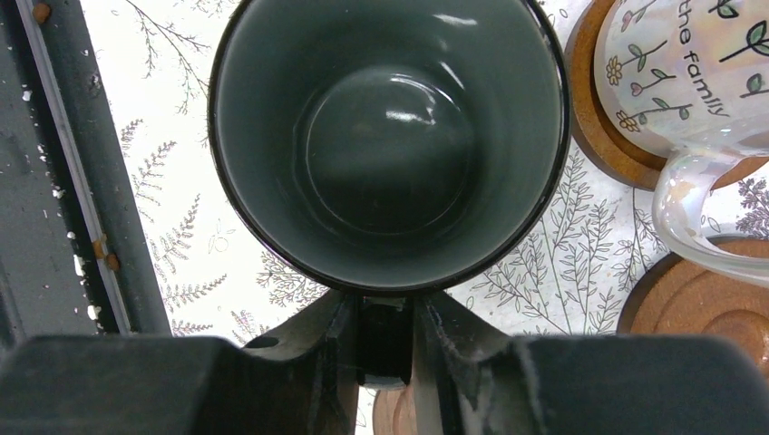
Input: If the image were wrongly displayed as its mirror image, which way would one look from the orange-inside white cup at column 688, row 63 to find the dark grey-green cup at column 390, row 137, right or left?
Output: right
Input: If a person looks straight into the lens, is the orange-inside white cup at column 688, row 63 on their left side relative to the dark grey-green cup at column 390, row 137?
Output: yes
